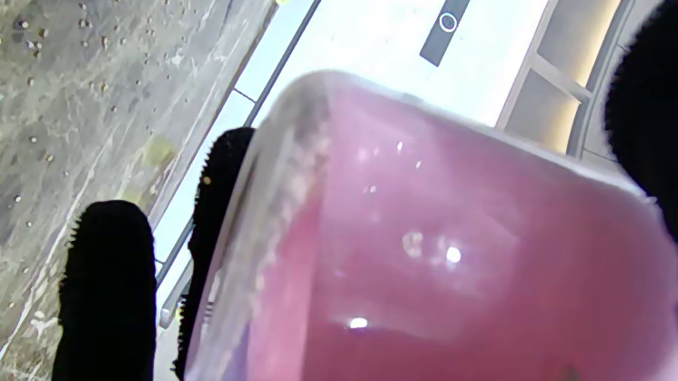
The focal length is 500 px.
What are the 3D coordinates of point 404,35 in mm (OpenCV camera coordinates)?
(95, -222, 741)

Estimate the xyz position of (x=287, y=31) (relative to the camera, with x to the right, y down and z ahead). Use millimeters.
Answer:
(-69, -212, 693)

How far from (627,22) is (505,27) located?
25.1 centimetres

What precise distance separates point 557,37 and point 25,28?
31.89 inches

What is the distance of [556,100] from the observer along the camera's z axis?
2.605ft

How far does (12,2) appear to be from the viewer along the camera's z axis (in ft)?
0.570

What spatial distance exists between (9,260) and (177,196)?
0.316 metres

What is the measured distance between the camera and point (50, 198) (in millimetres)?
263

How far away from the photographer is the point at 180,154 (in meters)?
0.479

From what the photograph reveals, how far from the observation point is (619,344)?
0.077m

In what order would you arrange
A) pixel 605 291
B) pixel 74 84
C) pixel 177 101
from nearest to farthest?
pixel 605 291 → pixel 74 84 → pixel 177 101

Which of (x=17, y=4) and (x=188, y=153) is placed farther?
(x=188, y=153)

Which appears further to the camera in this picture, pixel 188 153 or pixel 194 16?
pixel 188 153

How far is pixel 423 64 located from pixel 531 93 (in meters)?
0.182

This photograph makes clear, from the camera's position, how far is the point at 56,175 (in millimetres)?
258

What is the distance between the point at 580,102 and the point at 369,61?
0.355m

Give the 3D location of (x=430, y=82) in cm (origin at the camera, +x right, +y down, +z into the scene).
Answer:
(13.1, -15.4, 73.5)

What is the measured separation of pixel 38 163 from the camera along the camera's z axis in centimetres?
23.5

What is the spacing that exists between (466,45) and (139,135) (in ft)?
1.833

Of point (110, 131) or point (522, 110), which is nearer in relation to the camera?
point (110, 131)

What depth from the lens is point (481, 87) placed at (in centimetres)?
75.9

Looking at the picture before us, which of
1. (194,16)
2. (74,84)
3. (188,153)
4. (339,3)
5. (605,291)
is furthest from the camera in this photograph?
(339,3)

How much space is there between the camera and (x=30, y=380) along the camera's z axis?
0.352m
